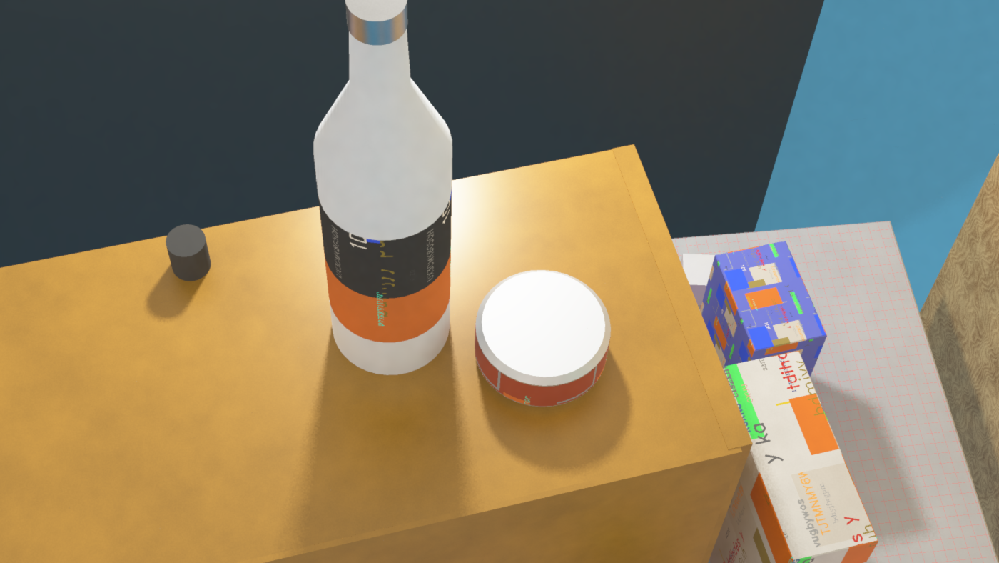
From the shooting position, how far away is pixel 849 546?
1.063 meters

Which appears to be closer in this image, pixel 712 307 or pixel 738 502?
pixel 738 502

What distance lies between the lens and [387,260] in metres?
0.868

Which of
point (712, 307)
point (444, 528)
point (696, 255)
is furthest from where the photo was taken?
point (696, 255)

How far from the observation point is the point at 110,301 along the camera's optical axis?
99.9 centimetres

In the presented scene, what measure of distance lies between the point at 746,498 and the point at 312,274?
14.42 inches

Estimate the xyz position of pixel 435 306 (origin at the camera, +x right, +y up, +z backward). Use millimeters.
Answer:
(-39, -15, -935)

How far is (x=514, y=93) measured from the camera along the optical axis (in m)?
1.704

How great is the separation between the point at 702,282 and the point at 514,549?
0.457 metres

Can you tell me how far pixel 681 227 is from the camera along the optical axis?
6.454ft

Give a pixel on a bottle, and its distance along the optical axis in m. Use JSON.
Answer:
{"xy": [384, 201], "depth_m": 0.821}

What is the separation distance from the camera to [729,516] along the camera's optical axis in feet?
3.888

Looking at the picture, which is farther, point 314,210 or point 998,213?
point 998,213

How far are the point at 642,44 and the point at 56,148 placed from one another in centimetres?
65.1

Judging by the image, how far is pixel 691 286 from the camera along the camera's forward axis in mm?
1379

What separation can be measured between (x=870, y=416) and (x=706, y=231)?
66.4 centimetres

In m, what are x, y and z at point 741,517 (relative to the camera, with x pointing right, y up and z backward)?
(0.182, -0.177, -1.156)

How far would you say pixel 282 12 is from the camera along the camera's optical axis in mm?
1553

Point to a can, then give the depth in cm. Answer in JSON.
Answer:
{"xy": [541, 338], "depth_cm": 95.5}
